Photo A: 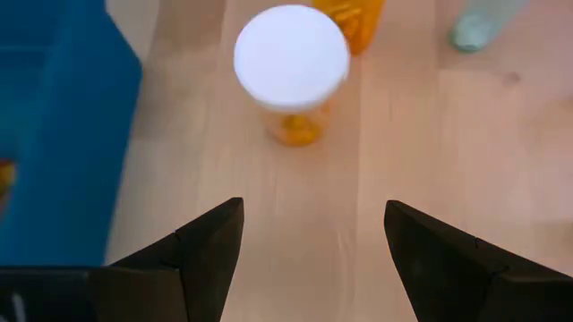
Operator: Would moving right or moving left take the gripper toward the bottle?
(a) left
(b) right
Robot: b
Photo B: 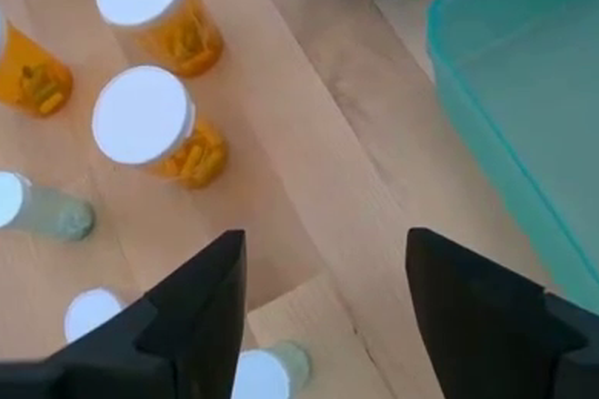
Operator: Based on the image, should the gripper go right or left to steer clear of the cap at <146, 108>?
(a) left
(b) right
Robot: b
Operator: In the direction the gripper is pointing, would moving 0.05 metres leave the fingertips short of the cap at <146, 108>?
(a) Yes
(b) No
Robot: a
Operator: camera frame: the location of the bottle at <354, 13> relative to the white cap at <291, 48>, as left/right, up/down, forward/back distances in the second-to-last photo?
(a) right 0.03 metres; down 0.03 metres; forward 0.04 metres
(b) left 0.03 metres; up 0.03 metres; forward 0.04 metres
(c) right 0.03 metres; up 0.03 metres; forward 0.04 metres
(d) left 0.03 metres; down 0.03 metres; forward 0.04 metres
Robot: c
